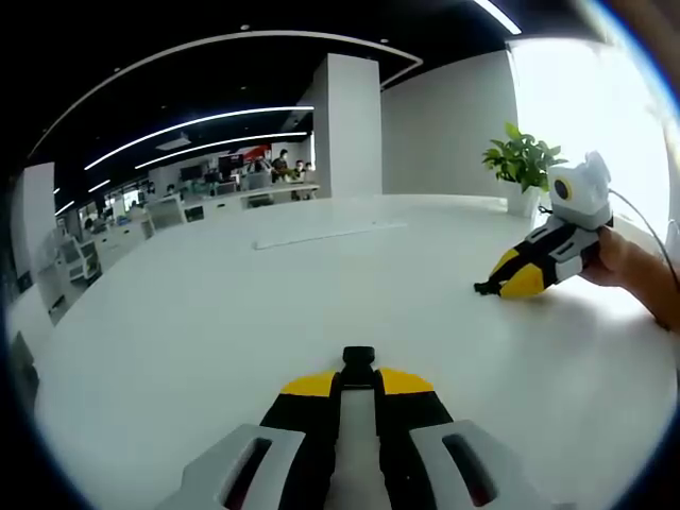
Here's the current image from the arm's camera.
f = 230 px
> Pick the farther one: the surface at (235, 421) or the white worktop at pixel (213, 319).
the white worktop at pixel (213, 319)
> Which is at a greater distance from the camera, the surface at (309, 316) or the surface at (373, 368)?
the surface at (309, 316)
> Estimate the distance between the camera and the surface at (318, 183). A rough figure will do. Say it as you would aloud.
two thousand six hundred ninety-two millimetres
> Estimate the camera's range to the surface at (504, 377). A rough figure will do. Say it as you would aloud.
one hundred four millimetres
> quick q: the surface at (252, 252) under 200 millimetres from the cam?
no
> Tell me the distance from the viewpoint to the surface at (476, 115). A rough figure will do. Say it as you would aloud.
one thousand five hundred forty-six millimetres
